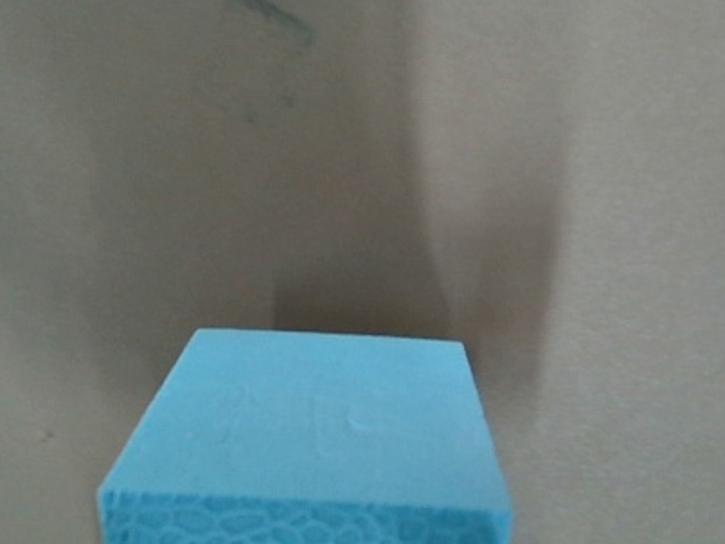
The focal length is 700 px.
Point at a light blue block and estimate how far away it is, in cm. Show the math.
Location: (306, 512)
Opposite edges: (103, 528), (510, 528)
Apparent span = 510 - 103 = 407 px
Real span ≈ 5.8 cm
Depth = focal length · real span / apparent span = 700 · 5.8 / 407 = 10.0 cm
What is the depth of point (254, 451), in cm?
10.8
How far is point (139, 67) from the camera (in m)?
0.147
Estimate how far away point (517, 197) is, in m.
0.149
